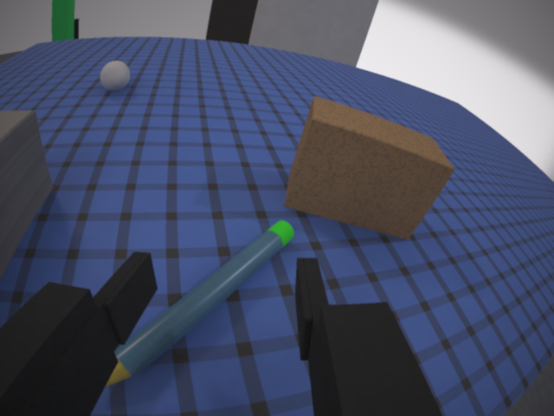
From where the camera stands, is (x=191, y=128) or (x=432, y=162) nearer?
(x=432, y=162)

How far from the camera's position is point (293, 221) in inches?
7.17

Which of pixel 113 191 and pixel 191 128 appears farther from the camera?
pixel 191 128

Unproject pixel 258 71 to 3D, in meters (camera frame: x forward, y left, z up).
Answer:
(0.437, 0.031, 0.225)

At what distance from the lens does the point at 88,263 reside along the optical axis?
12.2cm

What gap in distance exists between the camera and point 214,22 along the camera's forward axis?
7.450 ft

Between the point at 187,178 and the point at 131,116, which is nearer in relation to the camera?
the point at 187,178

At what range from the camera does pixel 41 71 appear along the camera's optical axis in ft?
0.99

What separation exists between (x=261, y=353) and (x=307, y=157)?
108mm

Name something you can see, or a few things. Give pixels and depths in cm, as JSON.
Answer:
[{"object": "box", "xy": [364, 170], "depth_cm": 16.4}, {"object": "bulb", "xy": [115, 75], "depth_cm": 25.4}, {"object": "marker", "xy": [197, 304], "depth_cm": 11.1}]

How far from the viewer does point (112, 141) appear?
202mm

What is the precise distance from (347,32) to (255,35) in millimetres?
694

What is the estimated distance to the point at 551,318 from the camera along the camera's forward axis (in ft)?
0.53

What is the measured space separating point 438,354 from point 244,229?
0.13 m

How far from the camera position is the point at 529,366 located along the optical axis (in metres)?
0.12

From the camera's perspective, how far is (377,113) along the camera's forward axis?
1.361 ft

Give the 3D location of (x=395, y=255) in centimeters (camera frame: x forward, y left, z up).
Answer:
(18.0, -7.9, -3.2)

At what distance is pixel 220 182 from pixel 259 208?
3.5 cm
